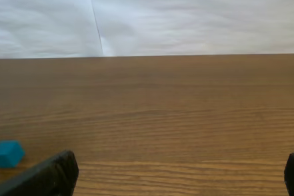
**Does aligning the hand with the blue cube seen at (6, 154) involve moving right? Return a boolean.**
false

**How far forward, along the gripper's axis, is the blue cube seen at (6, 154) from the tips of the jaws? Round it.**
15 cm from the fingertips.

